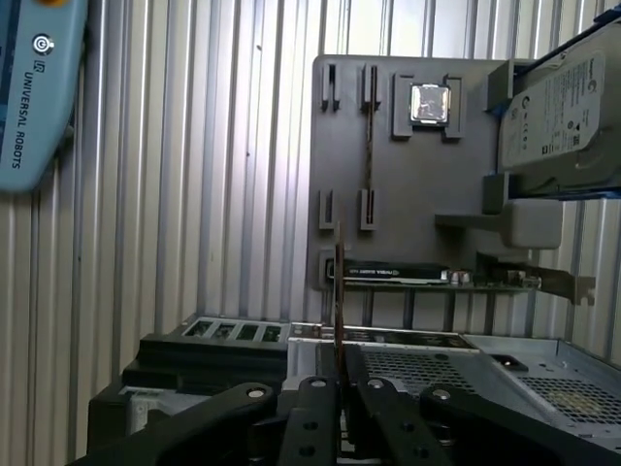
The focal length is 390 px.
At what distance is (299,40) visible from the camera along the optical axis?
348 mm

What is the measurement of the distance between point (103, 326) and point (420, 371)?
0.288 meters

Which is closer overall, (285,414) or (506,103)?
(285,414)

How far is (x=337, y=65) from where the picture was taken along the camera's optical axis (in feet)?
1.123

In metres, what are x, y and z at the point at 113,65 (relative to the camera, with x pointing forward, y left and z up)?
(0.346, 0.181, 0.156)

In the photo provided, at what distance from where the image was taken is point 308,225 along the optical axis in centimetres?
35.4

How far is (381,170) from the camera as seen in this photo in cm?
34.9

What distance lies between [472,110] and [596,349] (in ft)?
0.853

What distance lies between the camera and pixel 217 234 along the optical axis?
355mm

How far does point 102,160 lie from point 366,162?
24.2 cm

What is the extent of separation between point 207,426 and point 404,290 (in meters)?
0.294

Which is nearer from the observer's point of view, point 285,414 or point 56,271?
point 285,414

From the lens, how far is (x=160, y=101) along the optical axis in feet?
1.143

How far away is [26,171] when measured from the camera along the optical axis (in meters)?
0.314

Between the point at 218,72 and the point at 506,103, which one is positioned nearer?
the point at 506,103

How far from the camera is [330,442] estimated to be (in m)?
0.083

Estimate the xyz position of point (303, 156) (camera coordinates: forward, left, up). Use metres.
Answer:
(0.352, 0.007, 0.074)

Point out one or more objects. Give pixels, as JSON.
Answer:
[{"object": "ram", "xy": [339, 282]}]
